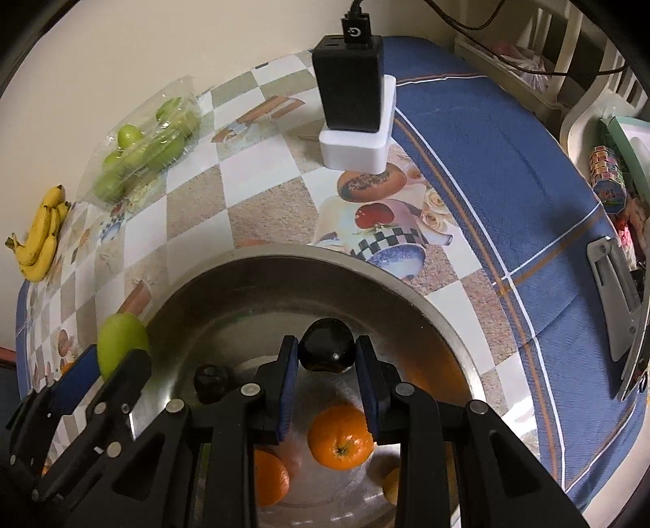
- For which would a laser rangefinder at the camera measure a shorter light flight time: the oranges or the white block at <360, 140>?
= the oranges
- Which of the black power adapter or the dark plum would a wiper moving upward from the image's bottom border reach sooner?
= the dark plum
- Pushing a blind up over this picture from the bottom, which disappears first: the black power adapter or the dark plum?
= the dark plum
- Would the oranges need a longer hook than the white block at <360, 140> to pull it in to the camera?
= no
